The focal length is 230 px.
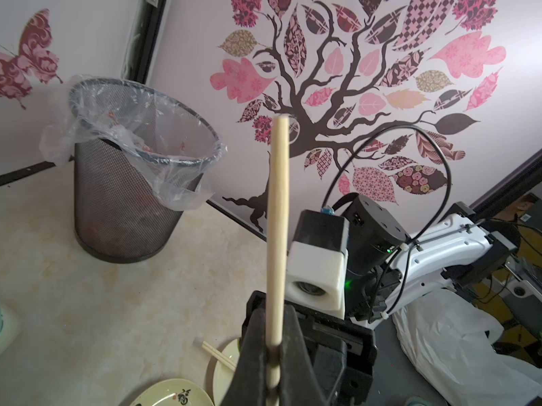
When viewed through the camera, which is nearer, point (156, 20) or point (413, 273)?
point (413, 273)

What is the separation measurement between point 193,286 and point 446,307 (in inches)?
29.57

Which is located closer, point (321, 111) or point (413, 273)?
point (413, 273)

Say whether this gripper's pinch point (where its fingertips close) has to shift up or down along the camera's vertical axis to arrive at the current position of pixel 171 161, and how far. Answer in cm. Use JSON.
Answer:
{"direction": "up", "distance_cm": 10.4}

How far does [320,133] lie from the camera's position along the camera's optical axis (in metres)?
0.66

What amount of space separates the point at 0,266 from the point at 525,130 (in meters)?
1.12

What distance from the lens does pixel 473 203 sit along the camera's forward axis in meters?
0.67

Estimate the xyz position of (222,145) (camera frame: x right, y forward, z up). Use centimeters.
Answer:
(-9.1, 42.3, 10.2)

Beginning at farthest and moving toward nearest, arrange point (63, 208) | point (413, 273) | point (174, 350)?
point (63, 208) → point (174, 350) → point (413, 273)

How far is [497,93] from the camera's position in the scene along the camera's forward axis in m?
0.54

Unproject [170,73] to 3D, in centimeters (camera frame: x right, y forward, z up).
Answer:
(-30.0, 66.3, 36.3)

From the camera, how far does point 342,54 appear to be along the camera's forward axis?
566 mm

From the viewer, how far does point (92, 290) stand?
16.00 inches

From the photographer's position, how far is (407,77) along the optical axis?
0.56 meters

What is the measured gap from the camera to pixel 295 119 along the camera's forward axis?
2.145ft

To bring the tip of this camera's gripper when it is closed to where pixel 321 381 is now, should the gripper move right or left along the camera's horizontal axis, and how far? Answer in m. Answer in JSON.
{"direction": "right", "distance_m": 0.032}

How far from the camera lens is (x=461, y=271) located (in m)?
0.38

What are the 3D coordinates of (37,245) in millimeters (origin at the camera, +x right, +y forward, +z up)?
(-422, 407, -72)

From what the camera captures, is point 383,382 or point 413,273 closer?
point 413,273

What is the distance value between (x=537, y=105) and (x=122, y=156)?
890 mm

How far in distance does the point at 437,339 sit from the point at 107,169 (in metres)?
0.93

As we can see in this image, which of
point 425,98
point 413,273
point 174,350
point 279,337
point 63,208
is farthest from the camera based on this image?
point 425,98

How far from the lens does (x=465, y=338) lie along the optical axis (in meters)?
0.67

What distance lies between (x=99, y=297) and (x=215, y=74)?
1.884 ft

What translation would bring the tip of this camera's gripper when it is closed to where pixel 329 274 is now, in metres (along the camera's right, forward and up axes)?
(0.031, 0.023, 0.012)

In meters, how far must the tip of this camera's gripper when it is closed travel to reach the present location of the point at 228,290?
0.49

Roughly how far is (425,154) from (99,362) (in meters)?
0.83
